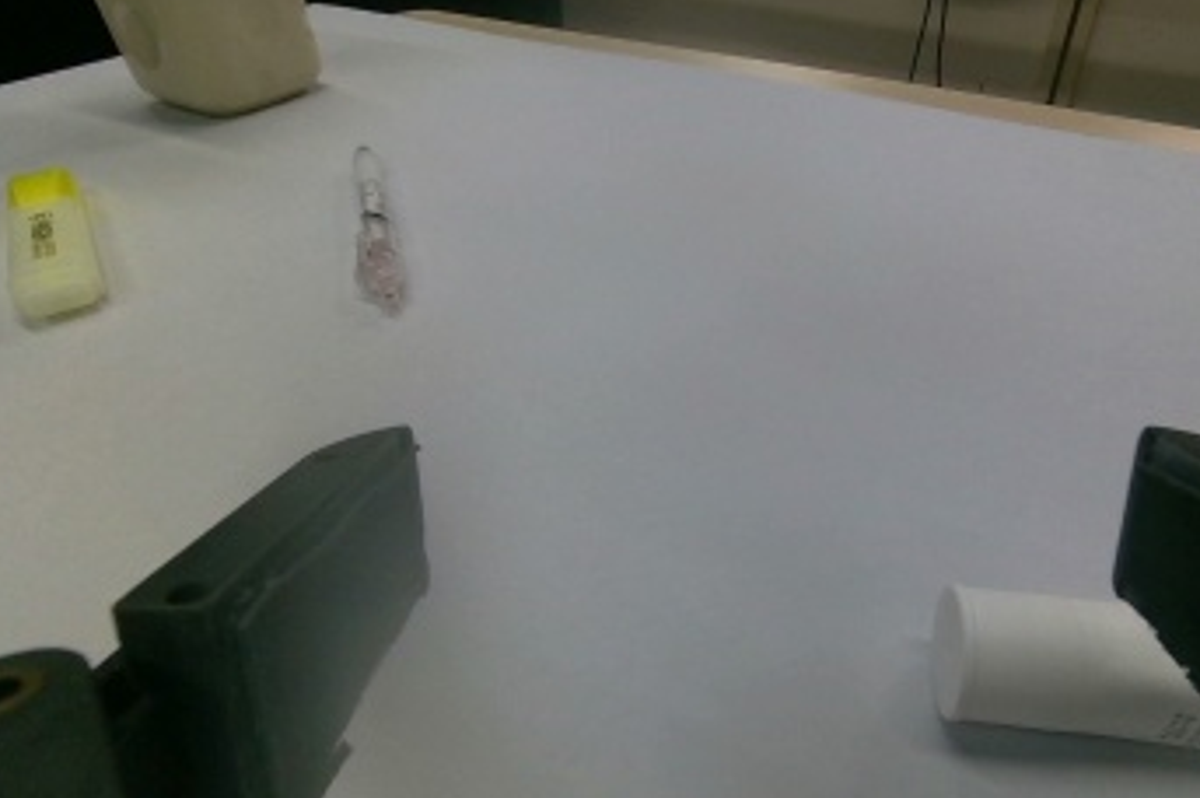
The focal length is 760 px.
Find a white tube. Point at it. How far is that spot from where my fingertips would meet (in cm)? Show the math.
Where the fingertips would meet: pixel (758, 449), depth ≈ 11.2 cm
White tube: pixel (1058, 663), depth ≈ 13.4 cm
Ahead = object depth - fingertip depth = 13.4 - 11.2 = 2.2 cm
Right of the fingertips ≈ 5.5 cm
Down from the fingertips ≈ 3.9 cm
Total distance = √(ahead² + right² + down²) = √(2.2² + 5.5² + 3.9²) = 7.1 cm
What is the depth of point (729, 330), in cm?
24.9
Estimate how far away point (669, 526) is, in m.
0.19
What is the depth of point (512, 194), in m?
0.33
